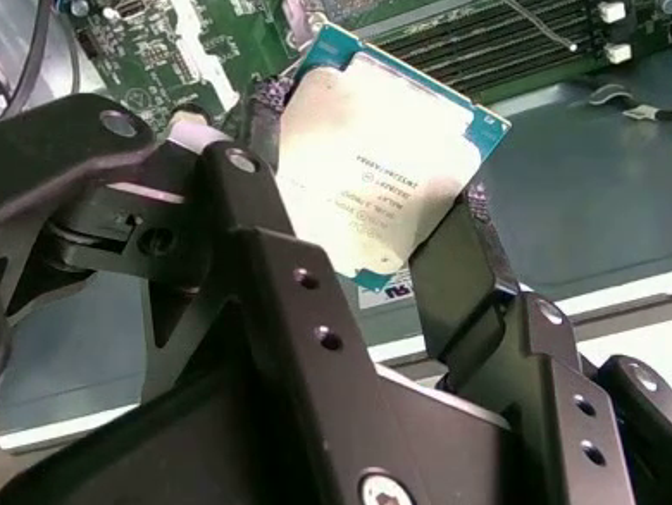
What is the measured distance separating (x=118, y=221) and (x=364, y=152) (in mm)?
60

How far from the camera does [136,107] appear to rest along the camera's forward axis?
33.2 centimetres

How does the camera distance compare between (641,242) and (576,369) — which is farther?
(641,242)

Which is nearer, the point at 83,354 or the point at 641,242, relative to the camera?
the point at 641,242

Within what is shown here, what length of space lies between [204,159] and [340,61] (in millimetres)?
40

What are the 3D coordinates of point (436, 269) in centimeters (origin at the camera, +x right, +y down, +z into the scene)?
(2.2, 0.4, 15.0)

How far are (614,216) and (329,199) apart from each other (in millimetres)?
144

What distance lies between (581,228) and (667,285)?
4.7cm

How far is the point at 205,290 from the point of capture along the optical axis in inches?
3.83

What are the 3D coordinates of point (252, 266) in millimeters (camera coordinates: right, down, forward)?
(-11, 2, 87)

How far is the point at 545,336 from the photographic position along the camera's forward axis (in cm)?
11.6

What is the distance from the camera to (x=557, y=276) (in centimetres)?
23.5

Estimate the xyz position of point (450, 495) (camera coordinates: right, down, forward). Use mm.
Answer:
(13, 27, 79)

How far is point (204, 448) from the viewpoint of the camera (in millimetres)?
68

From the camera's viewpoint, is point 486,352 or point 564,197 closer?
point 486,352

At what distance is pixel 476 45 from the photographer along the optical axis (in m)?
0.313

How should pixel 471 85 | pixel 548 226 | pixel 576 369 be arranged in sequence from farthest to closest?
pixel 471 85
pixel 548 226
pixel 576 369

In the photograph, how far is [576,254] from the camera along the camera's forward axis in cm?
24.1

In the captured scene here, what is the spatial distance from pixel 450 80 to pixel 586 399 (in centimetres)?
24.5

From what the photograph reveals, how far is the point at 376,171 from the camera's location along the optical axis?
147mm

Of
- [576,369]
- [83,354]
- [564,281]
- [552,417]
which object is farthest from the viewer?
[83,354]

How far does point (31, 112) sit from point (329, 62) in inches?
2.45

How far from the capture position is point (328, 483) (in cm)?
6.3
